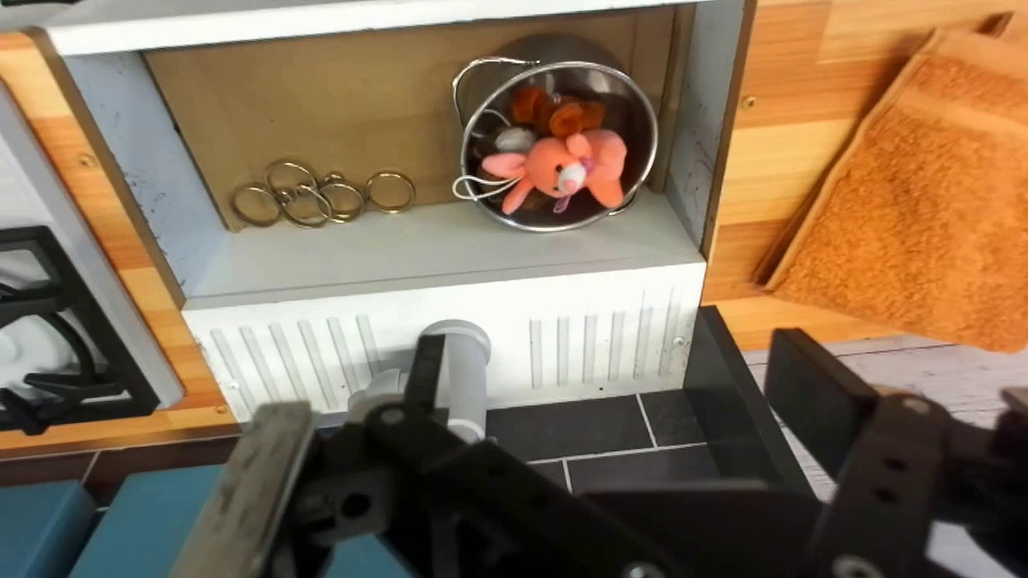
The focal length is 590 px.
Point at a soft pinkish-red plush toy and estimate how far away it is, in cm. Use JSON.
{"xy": [576, 163], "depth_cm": 35.1}
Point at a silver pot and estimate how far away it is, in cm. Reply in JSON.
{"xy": [558, 63], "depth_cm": 32.2}
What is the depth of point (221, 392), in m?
0.401
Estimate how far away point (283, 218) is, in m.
0.420
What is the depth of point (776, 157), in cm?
32.0
